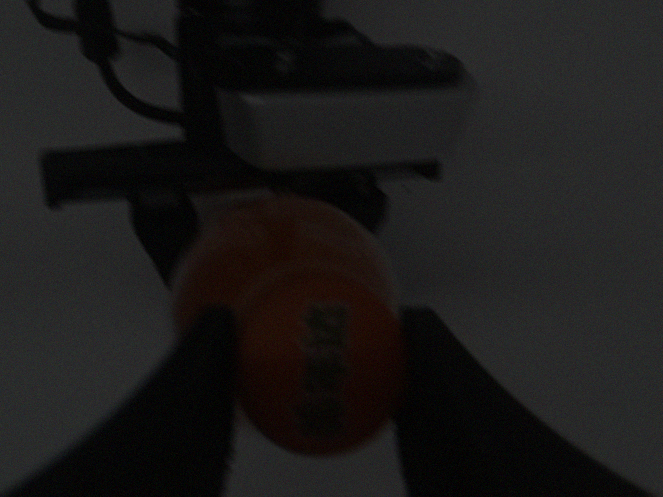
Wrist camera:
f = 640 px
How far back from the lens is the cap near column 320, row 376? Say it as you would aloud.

ten centimetres

